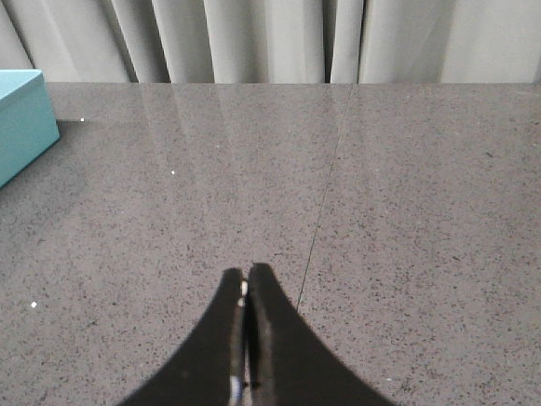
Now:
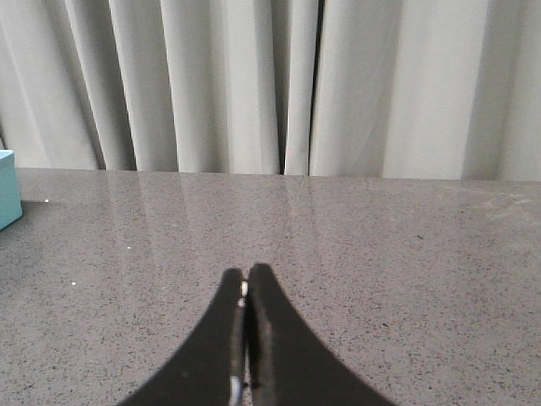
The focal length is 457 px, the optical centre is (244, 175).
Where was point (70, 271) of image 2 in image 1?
[117, 199]
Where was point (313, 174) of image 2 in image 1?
[363, 82]
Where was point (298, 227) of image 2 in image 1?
[351, 146]
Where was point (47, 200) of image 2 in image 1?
[82, 119]
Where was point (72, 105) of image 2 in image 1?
[95, 12]
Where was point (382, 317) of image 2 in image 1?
[452, 249]
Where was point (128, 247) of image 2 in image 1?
[173, 171]
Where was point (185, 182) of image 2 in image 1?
[224, 94]
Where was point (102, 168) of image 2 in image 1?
[134, 80]
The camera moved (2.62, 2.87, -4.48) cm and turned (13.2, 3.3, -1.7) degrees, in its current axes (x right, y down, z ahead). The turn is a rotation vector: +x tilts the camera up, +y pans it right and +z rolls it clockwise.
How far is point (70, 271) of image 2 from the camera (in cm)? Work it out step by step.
Match in image 1: (117, 199)
Lens distortion: small
Without the rotation = (117, 199) rotated by (-13.2, -3.3, 1.7) degrees = (80, 305)
Shift in y = 305 − 271 = 34 px
Pixels from centre = 305 − 175 = 130 px
Depth = (focal length × move down − pixels from centre × move ahead) ÷ shift = (457 × 2.87 − 130 × (-4.48)) ÷ 34 = (1311.59 − (-582.4)) ÷ 34 = 1893.99 ÷ 34 = 55.7 cm
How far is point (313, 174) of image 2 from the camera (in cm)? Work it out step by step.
Match in image 1: (363, 82)
Lens distortion: small
Without the rotation = (363, 82) rotated by (-13.2, -3.3, 1.7) degrees = (334, 192)
Shift in x = 334 − 313 = 21 px
Pixels from centre = 334 − 244 = 90 px
Depth = (focal length × move right − pixels from centre × move ahead) ÷ shift = (457 × 2.62 − 90 × (-4.48)) ÷ 21 = (1197.34 − (-403.2)) ÷ 21 = 1600.54 ÷ 21 = 76.2 cm
